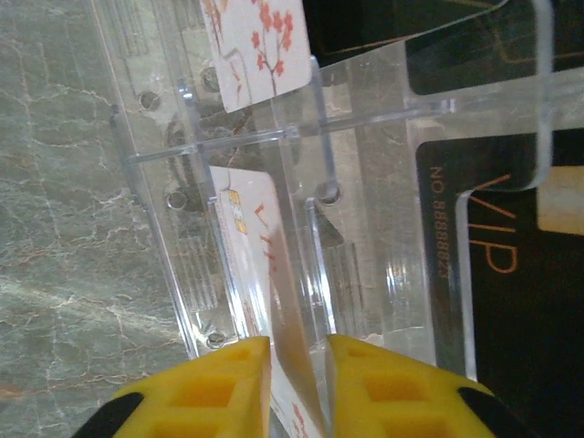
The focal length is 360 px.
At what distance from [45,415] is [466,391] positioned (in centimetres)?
17.0

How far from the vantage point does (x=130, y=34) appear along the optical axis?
0.121 m

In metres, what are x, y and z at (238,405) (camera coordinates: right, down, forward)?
(-0.010, 0.032, 0.060)

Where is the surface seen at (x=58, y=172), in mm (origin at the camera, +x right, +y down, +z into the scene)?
(-86, -16, 128)

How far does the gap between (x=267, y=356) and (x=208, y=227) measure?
0.234ft

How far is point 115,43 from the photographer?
121 millimetres

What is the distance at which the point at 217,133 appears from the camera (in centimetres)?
13.2

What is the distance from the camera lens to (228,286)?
0.148 m

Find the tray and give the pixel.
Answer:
(365, 164)

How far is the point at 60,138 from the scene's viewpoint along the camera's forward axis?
12.6 cm

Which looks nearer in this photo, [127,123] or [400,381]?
[400,381]

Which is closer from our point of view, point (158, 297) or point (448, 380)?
point (448, 380)

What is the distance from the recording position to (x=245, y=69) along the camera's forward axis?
84mm

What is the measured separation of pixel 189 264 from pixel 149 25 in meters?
0.088

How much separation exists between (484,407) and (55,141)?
0.147 meters

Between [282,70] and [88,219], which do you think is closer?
[282,70]

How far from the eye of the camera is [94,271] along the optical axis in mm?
138

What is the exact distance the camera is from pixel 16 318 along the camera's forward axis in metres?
0.138
